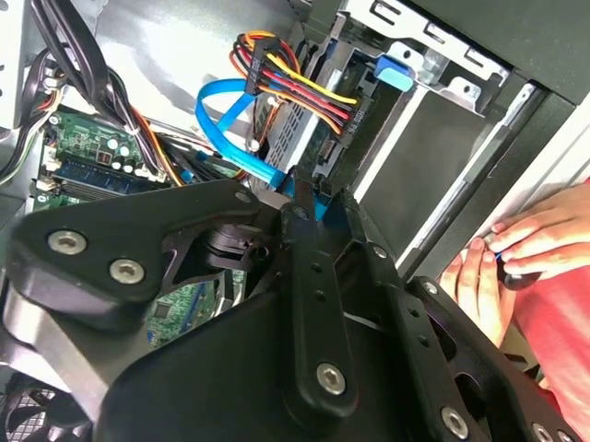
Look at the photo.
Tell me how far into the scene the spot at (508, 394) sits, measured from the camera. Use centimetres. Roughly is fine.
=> Approximately 9cm.
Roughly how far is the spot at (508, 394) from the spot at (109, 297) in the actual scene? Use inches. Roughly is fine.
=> My estimate is 4in.
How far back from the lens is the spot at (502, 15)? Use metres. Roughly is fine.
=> Roughly 0.14m.
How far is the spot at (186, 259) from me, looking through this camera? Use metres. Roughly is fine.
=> Close to 0.11m.
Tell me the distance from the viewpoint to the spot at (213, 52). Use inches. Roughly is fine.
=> About 11in.
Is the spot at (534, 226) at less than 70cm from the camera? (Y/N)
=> Y
